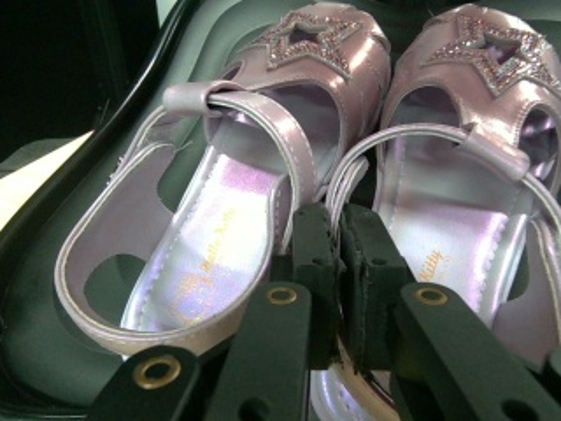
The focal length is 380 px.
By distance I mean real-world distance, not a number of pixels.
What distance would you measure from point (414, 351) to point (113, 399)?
0.05m

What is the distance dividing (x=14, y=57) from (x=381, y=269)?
144.3cm

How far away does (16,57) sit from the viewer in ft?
3.86

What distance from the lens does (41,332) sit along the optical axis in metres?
0.16

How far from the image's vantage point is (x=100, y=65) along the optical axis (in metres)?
1.41

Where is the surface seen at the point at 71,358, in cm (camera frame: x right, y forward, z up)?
(-8.3, 15.4, -5.9)

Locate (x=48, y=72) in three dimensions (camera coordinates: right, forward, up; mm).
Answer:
(-749, 1263, 446)

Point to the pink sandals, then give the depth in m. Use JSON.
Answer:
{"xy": [218, 202], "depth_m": 0.164}

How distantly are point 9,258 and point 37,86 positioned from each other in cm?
132.1

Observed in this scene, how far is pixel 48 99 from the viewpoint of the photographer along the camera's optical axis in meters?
1.29

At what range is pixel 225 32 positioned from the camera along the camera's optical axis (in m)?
0.24

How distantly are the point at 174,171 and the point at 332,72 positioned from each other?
9.2cm

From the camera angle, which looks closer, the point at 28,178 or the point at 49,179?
the point at 49,179

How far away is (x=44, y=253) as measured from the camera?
0.18 meters

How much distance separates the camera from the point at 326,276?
3.15 inches

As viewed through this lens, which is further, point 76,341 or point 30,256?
point 30,256

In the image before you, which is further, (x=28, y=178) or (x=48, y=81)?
(x=48, y=81)

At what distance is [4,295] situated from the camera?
17.2 cm
